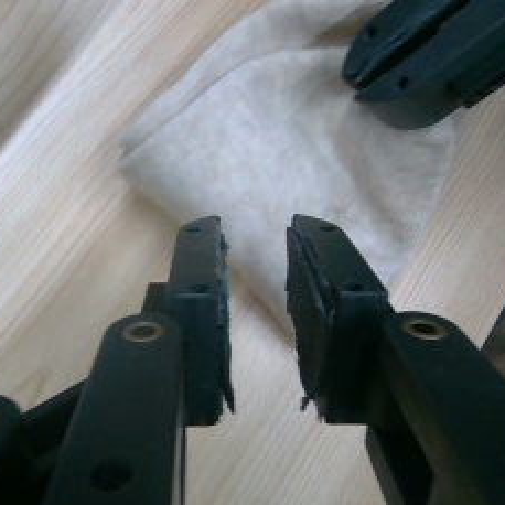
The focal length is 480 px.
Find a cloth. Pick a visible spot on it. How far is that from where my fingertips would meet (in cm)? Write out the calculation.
Where the fingertips would meet: at (263, 296), depth ≈ 11.4 cm
Cloth: at (256, 148), depth ≈ 13.3 cm
Forward = object depth − fingertip depth = 13.3 − 11.4 = 1.9 cm
Right of the fingertips ≈ 0.0 cm
Down from the fingertips ≈ -4.0 cm
Straight-line distance = √(forward² + right² + down²) = √(1.9² + 0.0² + (-4.0)²) = 4.4 cm
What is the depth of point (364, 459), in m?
0.166
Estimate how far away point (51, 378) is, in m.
0.146
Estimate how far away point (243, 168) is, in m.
0.132
